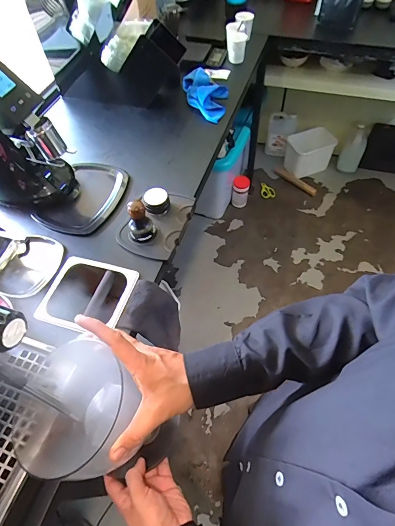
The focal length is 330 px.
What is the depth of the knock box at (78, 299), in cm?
74.1
